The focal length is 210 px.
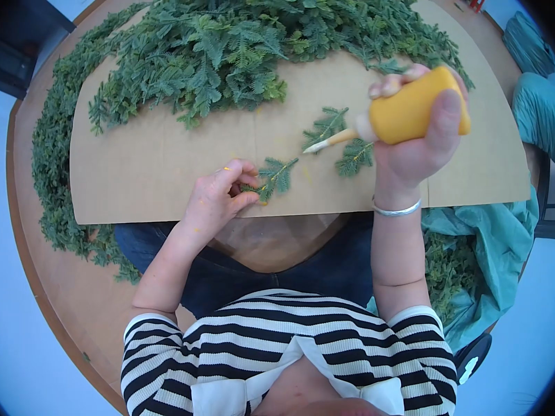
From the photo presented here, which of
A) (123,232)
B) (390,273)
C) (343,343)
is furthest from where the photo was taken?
(123,232)

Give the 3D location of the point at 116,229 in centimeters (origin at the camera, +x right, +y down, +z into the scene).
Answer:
(-36.5, 4.7, 38.1)

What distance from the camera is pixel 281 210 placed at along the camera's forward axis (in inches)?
11.95

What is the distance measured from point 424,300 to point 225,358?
26.6cm

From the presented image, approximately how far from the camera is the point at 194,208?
240 mm

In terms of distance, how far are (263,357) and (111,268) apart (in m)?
0.65

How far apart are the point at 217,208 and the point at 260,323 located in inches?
5.93

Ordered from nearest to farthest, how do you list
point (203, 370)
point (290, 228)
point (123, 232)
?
point (203, 370)
point (123, 232)
point (290, 228)

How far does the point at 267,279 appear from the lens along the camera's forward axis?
44.6cm

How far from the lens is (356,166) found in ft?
0.89

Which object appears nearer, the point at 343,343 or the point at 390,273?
the point at 343,343

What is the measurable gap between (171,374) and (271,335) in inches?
5.02

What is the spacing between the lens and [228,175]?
0.773ft

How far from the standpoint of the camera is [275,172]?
11.39 inches

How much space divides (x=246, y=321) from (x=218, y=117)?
0.957 feet

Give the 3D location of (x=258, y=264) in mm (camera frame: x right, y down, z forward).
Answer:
(-49, 148, 548)

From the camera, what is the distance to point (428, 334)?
17.1cm

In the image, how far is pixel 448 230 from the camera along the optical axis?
48.0 centimetres

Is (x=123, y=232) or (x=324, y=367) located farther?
(x=123, y=232)

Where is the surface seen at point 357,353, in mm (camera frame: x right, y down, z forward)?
(89, 155, 179)

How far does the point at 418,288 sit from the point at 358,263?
0.636ft

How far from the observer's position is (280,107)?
28.8cm
